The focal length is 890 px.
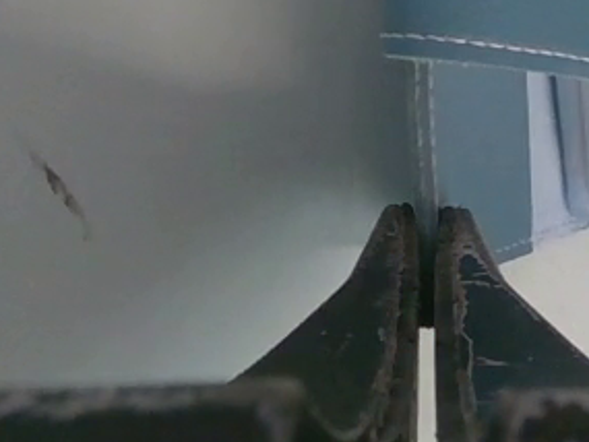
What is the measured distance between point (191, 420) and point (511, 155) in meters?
0.141

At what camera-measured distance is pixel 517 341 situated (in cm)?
8.9

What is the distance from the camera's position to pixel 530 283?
0.190m

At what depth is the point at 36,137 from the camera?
136mm

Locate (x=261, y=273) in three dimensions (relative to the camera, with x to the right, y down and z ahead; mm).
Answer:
(-5, 9, 156)

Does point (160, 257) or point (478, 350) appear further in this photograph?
point (160, 257)

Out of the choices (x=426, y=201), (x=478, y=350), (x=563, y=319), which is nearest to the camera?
(x=478, y=350)

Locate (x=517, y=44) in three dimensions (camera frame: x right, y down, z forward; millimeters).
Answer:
(31, -24, 119)

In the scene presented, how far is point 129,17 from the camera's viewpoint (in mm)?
143

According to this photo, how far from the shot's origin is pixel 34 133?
136 mm

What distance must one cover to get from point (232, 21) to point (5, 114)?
40 millimetres

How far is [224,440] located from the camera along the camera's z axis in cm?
3.4

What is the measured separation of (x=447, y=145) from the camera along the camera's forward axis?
0.458 feet

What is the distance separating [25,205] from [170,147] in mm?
24

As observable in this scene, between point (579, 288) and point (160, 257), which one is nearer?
point (160, 257)

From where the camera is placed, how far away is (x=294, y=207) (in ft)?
0.521

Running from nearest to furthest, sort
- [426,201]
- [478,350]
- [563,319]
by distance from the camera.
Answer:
[478,350] < [426,201] < [563,319]

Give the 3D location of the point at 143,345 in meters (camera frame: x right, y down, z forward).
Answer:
(-0.022, 0.019, 0.145)

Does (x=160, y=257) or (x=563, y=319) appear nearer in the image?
(x=160, y=257)

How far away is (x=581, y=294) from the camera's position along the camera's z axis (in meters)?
0.199

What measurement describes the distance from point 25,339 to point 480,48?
3.01 inches
